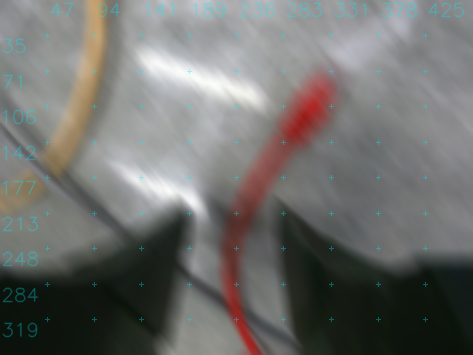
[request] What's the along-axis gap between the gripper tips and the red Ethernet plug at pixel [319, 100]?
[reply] 43 mm
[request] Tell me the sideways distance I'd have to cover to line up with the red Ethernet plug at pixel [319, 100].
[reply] 44 mm right
